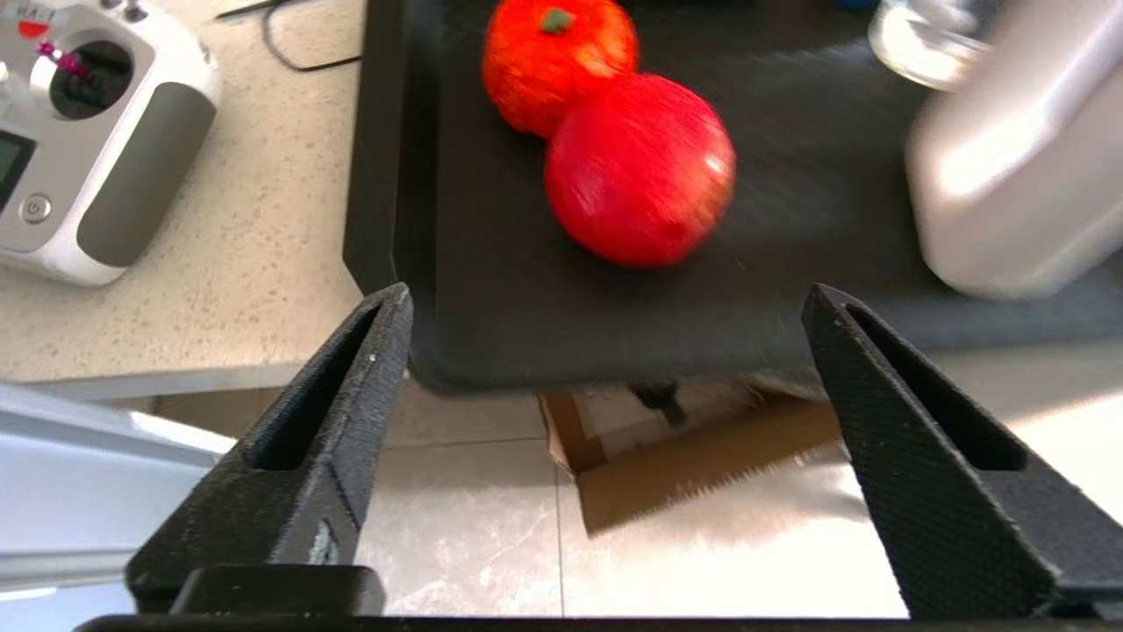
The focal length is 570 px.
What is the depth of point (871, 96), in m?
0.318
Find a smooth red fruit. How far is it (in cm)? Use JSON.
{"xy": [641, 161], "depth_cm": 24.6}
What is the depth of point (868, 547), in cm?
99.7
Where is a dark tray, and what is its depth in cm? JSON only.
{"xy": [540, 317], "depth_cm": 29.4}
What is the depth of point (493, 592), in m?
1.014
